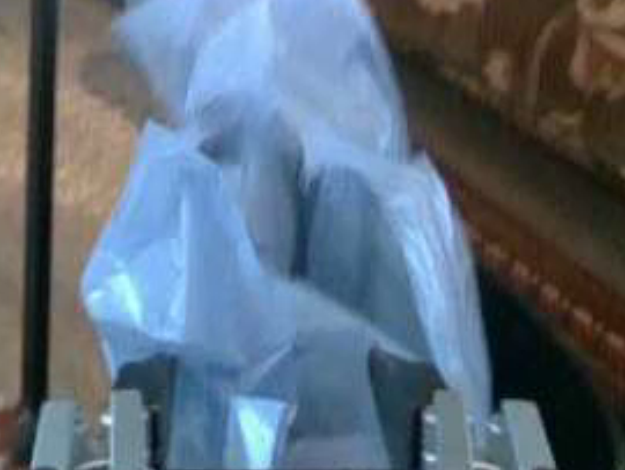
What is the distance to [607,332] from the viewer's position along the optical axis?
90.8 centimetres

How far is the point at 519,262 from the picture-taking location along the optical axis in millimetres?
952

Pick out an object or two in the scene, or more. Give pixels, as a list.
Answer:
- garbage bag (281, 232)

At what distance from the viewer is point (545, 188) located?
36.99 inches

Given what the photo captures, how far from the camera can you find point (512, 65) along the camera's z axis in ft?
2.836

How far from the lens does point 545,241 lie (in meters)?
0.945

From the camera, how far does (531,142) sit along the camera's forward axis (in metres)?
0.940

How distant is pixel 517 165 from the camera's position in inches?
37.54
